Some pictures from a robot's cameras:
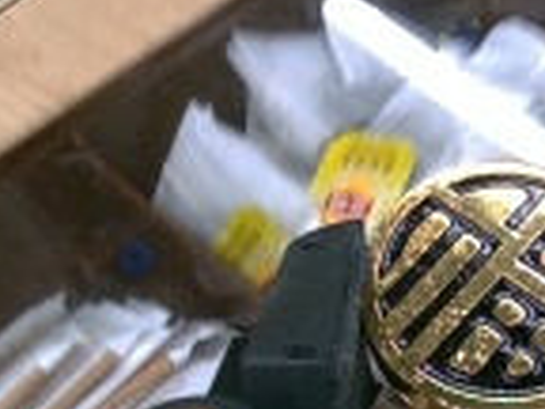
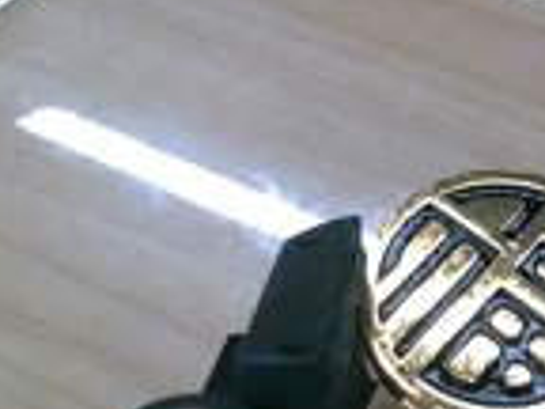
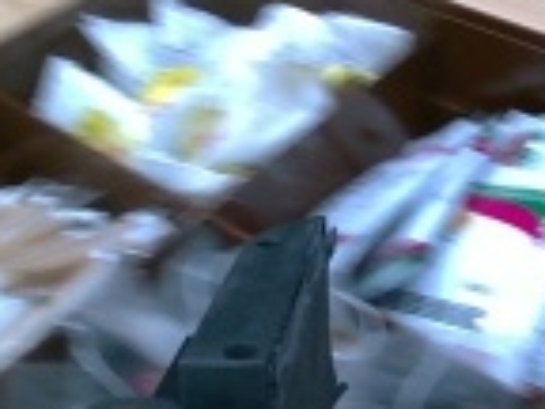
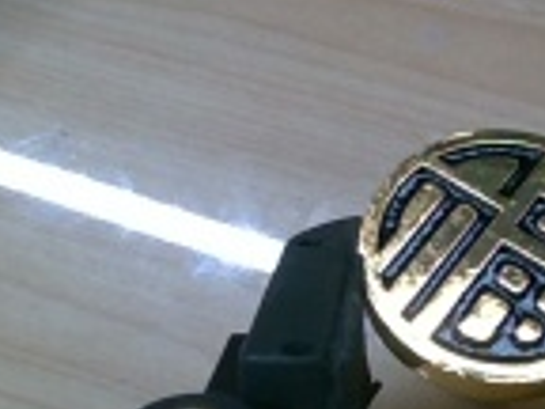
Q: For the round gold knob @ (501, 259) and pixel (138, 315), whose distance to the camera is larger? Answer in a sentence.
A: Pixel (138, 315), it's more distant.
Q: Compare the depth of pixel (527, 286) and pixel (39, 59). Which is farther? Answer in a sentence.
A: Pixel (39, 59), it's more distant.
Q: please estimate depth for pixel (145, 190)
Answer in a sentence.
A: That's 14.7 centimetres.
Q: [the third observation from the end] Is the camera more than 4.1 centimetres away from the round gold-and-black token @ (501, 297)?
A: yep
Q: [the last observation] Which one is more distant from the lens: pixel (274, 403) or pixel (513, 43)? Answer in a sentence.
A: Pixel (513, 43) is more distant.
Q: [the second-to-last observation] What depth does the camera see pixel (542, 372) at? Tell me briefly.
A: Roughly 21.1 centimetres.
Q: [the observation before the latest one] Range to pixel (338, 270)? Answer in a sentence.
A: Its depth is about 23.4 centimetres.
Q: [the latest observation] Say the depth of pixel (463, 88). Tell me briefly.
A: About 14.7 centimetres from the camera.
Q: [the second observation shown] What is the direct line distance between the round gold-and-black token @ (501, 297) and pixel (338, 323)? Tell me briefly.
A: roughly 1.9 centimetres
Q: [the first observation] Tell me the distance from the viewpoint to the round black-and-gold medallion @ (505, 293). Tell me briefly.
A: Approximately 8.7 centimetres.
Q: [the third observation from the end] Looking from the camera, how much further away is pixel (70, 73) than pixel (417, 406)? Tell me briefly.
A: 8.0 centimetres behind.
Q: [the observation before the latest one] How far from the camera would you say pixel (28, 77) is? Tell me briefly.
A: About 34.2 centimetres from the camera.
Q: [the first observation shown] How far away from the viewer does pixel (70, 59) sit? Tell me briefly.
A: Close to 32.5 centimetres.
